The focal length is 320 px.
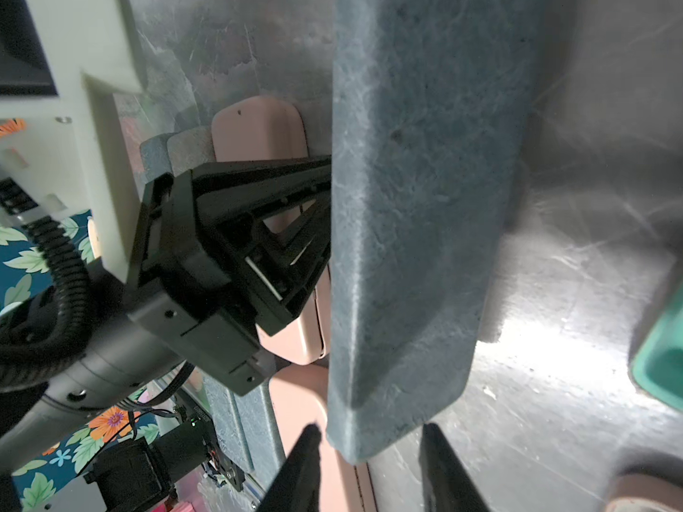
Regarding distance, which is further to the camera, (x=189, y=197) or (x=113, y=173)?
(x=189, y=197)

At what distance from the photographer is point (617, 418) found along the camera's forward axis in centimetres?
12.5

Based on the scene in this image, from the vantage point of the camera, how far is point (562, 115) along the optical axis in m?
0.115

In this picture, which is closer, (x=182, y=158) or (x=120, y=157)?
(x=120, y=157)

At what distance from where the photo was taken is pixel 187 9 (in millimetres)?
261

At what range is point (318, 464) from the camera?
91 mm

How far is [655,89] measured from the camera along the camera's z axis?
9.7 cm

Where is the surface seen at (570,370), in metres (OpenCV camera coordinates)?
(0.099, 0.046, 0.133)

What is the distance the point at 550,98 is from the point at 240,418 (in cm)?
34.3

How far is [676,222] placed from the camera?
10.1cm

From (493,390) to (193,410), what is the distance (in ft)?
1.646

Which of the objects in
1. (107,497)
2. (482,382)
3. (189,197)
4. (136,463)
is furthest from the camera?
(136,463)

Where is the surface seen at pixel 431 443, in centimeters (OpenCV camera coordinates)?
(2.4, 4.5, 8.1)

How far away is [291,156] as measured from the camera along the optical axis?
0.192m

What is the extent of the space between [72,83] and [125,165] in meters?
0.030

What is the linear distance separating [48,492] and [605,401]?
0.931 m

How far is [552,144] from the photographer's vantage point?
4.69 inches
